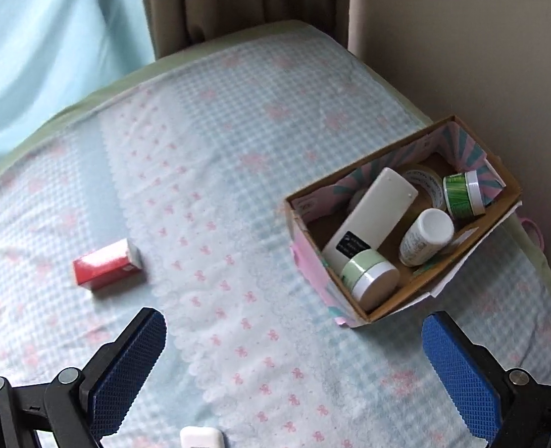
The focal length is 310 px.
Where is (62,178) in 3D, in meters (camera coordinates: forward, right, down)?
(0.508, -0.437, -0.091)

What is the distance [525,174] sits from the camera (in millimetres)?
504

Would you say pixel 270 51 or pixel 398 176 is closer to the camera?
pixel 398 176

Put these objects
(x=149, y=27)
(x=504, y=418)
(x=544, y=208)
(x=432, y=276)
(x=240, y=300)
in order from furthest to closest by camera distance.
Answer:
(x=149, y=27), (x=544, y=208), (x=240, y=300), (x=432, y=276), (x=504, y=418)

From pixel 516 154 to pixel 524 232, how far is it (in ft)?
0.656

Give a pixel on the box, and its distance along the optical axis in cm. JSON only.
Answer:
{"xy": [399, 304], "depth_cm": 30.5}

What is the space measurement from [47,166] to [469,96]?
3.157 ft

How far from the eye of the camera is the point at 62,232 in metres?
0.457

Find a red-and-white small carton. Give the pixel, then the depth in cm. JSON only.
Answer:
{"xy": [107, 264], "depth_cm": 39.5}

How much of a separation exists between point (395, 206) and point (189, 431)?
0.401 meters

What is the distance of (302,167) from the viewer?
488 millimetres

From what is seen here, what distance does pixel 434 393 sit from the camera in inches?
12.72

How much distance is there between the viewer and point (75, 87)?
747 mm

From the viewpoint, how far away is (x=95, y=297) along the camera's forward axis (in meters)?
0.412

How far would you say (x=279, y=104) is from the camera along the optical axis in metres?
0.550

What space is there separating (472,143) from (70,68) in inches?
40.95

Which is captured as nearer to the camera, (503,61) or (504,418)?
(504,418)

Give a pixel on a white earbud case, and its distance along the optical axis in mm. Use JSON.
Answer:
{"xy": [202, 441], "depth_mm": 312}

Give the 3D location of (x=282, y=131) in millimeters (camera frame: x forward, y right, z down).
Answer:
(521, 12, -163)

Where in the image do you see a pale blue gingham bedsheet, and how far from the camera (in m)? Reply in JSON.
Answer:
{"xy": [246, 160], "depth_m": 0.498}

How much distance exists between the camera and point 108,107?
570mm
